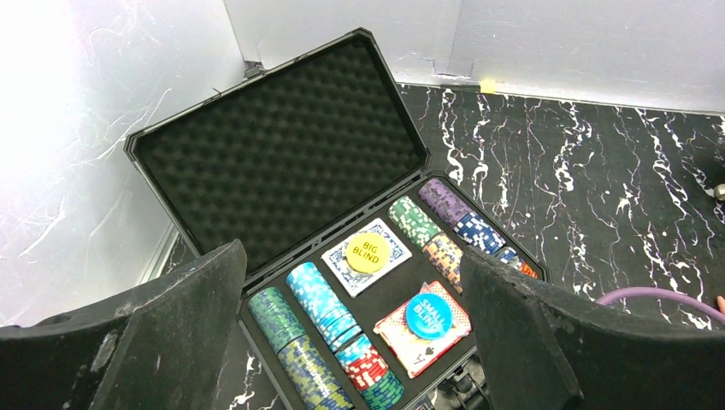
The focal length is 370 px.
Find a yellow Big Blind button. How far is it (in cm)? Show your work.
Position in the image: (368, 251)
Edges: (345, 253), (390, 253)
Span in pixels = 390 − 345 = 45 px
Physical span ≈ 5.2 cm
Depth = focal length × physical span / span in pixels = 370 × 5.2 / 45 = 42.8 cm
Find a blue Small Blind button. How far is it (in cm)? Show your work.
Position in the image: (430, 315)
Edges: (405, 316), (452, 316)
Span in pixels = 452 − 405 = 47 px
Physical span ≈ 5.0 cm
Depth = focal length × physical span / span in pixels = 370 × 5.0 / 47 = 39.4 cm
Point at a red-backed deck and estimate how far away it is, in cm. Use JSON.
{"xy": [402, 342], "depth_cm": 39.3}
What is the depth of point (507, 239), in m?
0.47
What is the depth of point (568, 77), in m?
0.65
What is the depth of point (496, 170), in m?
0.58
